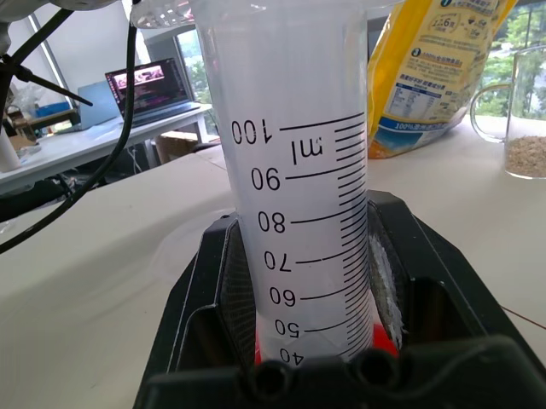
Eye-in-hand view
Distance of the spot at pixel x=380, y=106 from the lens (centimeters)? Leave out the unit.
41.8
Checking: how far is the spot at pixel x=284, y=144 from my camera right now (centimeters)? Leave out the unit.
6.6
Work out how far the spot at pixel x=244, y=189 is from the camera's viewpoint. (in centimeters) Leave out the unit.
7.4
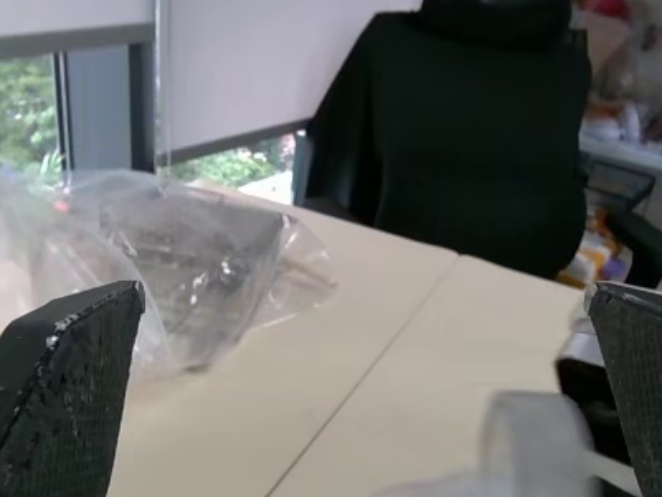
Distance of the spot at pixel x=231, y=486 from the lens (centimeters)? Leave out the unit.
40.5
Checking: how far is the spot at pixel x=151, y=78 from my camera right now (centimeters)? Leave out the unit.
99.4
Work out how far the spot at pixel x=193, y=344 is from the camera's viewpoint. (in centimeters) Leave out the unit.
50.5
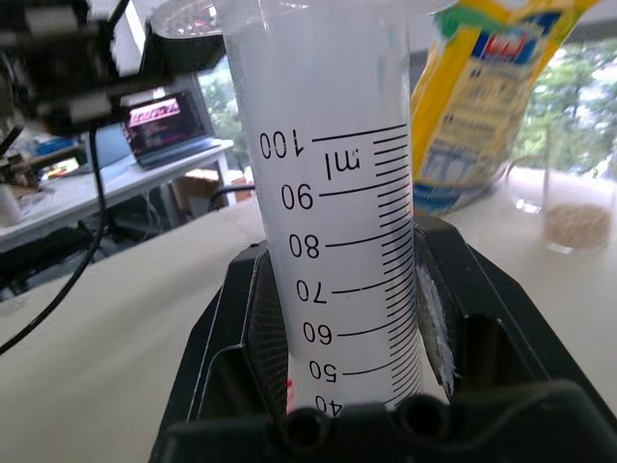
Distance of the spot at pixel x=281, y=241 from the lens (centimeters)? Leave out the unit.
7.7
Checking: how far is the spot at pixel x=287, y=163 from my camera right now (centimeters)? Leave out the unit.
7.0
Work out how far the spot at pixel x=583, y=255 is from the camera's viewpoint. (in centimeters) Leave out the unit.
36.8
